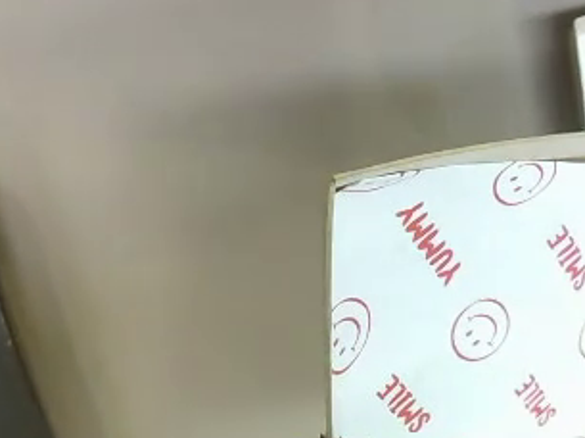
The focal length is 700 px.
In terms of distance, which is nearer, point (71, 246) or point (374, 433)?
point (374, 433)

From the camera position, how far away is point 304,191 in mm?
332

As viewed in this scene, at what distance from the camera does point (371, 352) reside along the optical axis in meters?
0.153

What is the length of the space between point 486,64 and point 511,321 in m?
0.195

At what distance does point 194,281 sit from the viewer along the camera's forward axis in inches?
13.31

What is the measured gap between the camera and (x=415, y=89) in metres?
0.324

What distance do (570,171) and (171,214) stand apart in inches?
8.49

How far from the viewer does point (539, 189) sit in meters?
0.155

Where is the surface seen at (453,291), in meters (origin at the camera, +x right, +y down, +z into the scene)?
(0.037, 0.016, 0.155)

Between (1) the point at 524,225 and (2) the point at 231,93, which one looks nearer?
(1) the point at 524,225

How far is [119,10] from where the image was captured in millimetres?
315

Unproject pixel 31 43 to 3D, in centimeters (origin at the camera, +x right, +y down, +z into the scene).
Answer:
(-12.8, -8.6, 31.7)

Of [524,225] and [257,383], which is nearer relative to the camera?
[524,225]

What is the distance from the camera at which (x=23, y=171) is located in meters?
0.327

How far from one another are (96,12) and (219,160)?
0.094 m

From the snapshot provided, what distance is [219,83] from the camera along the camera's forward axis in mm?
322

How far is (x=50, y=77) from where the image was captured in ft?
1.050

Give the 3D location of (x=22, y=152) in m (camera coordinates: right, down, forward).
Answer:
(-0.134, -0.034, 0.326)

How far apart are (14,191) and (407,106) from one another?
0.646 ft

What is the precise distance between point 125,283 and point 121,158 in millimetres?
61

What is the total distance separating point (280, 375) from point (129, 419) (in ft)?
0.278
